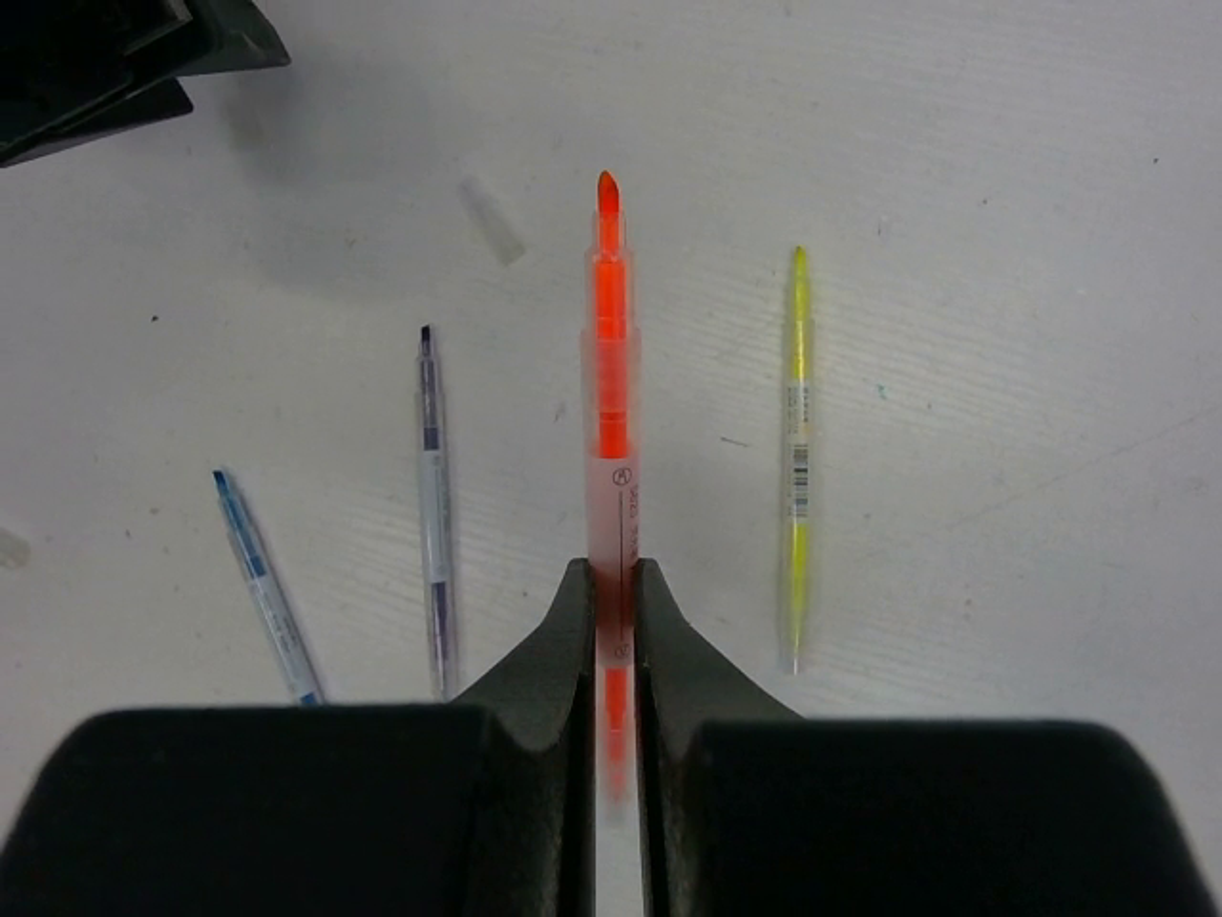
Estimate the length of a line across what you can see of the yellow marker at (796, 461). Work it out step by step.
True span ≈ 14.6 cm
Edge pixels: (793, 671), (800, 247)
Span in the image = √((800 − 793)² + (671 − 247)²) = 424 px
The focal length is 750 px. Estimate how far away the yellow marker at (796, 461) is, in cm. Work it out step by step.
Depth = focal length × true span ÷ span in the image = 750 × 14.6 ÷ 424 = 25.8 cm
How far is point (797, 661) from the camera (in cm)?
26.2
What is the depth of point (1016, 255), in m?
0.246
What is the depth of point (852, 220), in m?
0.253
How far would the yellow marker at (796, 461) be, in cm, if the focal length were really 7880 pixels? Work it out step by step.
Depth = focal length × true span ÷ span in the image = 7880 × 14.6 ÷ 424 = 271.3 cm
